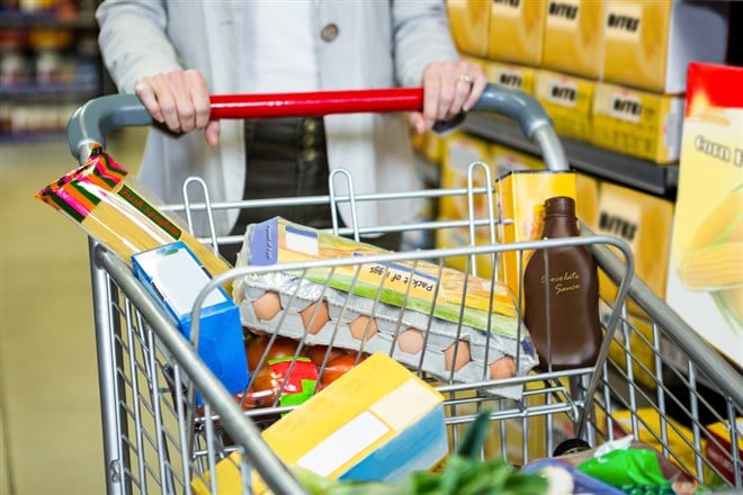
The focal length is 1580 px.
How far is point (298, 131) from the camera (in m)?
2.077
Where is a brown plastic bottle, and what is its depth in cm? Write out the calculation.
Location: (564, 297)
Opposite edges: (557, 198), (566, 367)
Size in the image = √((566 − 557)² + (367 − 198)²) = 169 px
Real size ≈ 17.0 cm
Distance from the camera = focal length × real size / size in the image = 1580 × 17.0 / 169 = 158.9 cm
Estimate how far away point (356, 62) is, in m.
2.062
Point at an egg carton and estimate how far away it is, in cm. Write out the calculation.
Location: (388, 334)
Opposite edges: (233, 291), (530, 368)
Size in the image = √((530 − 233)² + (368 − 291)²) = 307 px
Real size ≈ 29.8 cm
Distance from the camera = focal length × real size / size in the image = 1580 × 29.8 / 307 = 153.4 cm
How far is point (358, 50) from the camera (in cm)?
206.0
